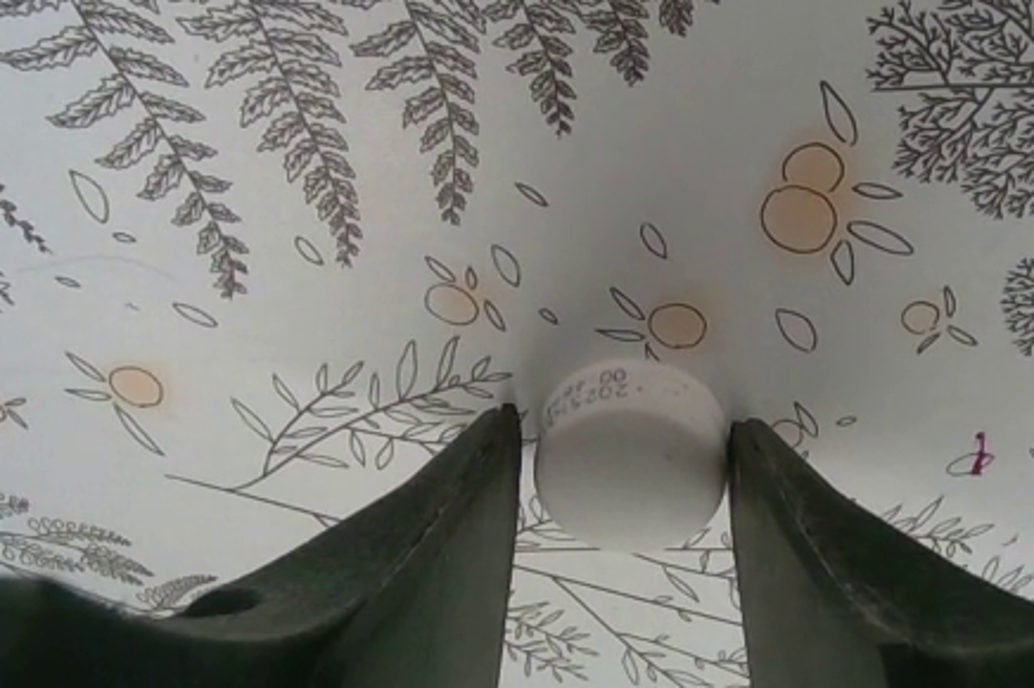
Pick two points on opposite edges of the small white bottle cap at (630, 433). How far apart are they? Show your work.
Real size ≈ 3.0 cm
Edge pixels: (626, 549), (634, 359)
Size in pixels = √((634 - 626)² + (549 - 359)²) = 190 px
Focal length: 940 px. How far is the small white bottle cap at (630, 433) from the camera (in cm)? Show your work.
Distance = focal length · real size / size in pixels = 940 · 3.0 / 190 = 14.8 cm
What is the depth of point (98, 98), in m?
0.127
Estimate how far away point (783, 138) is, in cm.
12.5
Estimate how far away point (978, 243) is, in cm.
13.1
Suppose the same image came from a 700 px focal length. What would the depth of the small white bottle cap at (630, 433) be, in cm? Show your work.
Distance = focal length · real size / size in pixels = 700 · 3.0 / 190 = 11.1 cm
